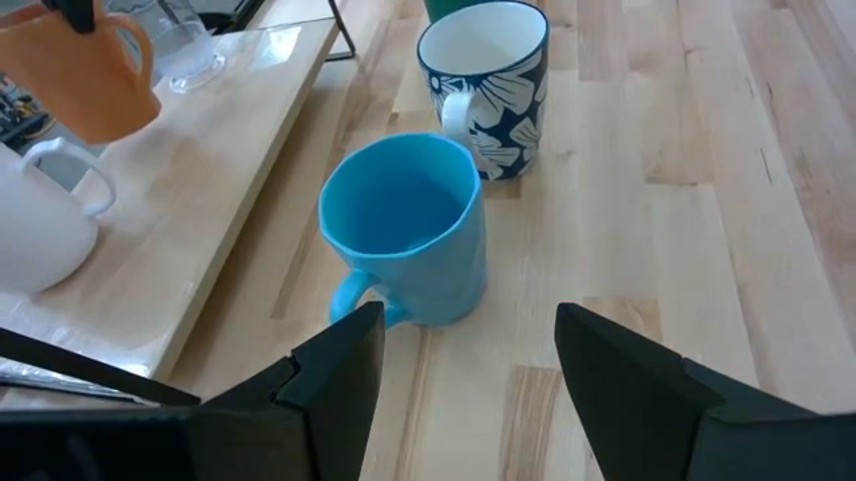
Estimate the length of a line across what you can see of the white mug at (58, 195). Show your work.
Physical size ≈ 10.3 cm
Endpoints: (58, 139), (58, 281)
Size in pixels = 281 − 139 = 142 px
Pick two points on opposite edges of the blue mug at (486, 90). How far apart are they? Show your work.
Physical size ≈ 7.5 cm
Endpoints: (431, 90), (546, 90)
Size in pixels = 546 − 431 = 115 px
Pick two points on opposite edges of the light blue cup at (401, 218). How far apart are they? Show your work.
Physical size ≈ 11.0 cm
Endpoints: (396, 135), (408, 319)
Size in pixels = √((408 − 396)² + (319 − 135)²) = 184 px
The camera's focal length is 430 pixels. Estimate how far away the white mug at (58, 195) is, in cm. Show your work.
Distance = focal length × physical size / size in pixels = 430 × 10.3 / 142 = 31.2 cm
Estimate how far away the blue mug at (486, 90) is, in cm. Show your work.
Distance = focal length × physical size / size in pixels = 430 × 7.5 / 115 = 28.0 cm
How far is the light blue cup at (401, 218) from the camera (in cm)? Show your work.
Distance = focal length × physical size / size in pixels = 430 × 11.0 / 184 = 25.7 cm
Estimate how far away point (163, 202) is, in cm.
35.2
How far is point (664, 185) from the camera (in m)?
0.306
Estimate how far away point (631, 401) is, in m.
0.073
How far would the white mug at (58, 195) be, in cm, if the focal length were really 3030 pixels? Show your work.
Distance = focal length × physical size / size in pixels = 3030 × 10.3 / 142 = 219.8 cm
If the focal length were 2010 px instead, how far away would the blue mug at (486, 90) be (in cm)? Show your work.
Distance = focal length × physical size / size in pixels = 2010 × 7.5 / 115 = 131.1 cm
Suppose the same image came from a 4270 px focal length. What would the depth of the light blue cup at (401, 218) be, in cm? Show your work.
Distance = focal length × physical size / size in pixels = 4270 × 11.0 / 184 = 255.3 cm
